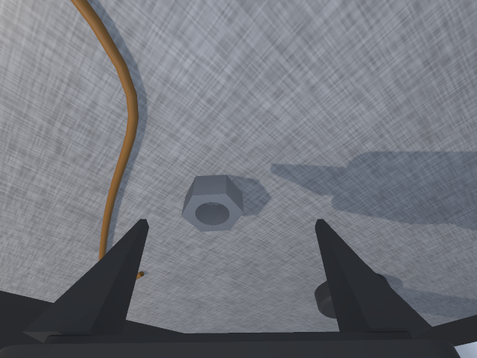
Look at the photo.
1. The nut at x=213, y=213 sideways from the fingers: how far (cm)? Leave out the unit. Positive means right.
-1.6
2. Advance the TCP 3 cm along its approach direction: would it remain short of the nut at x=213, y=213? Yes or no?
Yes
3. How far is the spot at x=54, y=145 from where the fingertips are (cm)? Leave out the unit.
12.8
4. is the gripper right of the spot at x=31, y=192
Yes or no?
Yes
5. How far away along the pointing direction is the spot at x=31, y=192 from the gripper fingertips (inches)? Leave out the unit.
2.2
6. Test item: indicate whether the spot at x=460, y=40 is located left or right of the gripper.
right
